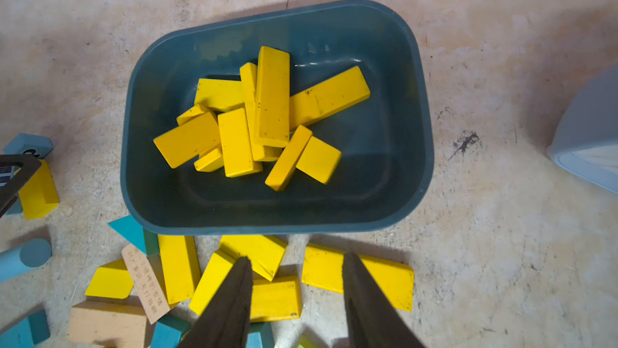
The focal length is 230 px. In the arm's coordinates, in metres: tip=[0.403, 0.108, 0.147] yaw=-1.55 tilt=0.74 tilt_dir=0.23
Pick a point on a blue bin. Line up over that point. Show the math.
Blue bin: at (140, 172)
Going straight down, the gripper lands at: (320, 236)
Error right in the picture: about -0.154 m
Error up in the picture: about 0.052 m
Picture right, in the arm's axes = (cos(yaw), sin(yaw)) = (cos(-1.55), sin(-1.55)) = (0.021, -1.000)
Picture up, in the arm's axes = (-sin(yaw), cos(yaw)) = (1.000, 0.021)
Move = error right * picture right + error up * picture up = -0.154 * (0.021, -1.000) + 0.052 * (1.000, 0.021) = (0.049, 0.155) m
New position = tip + move = (0.403, 0.108) + (0.049, 0.155) = (0.452, 0.263) m
Length of the move = sqrt(0.049^2 + 0.155^2) = 0.163 m
Lined up before the move (within 0.02 m)? 0.163 >= 0.02, so no
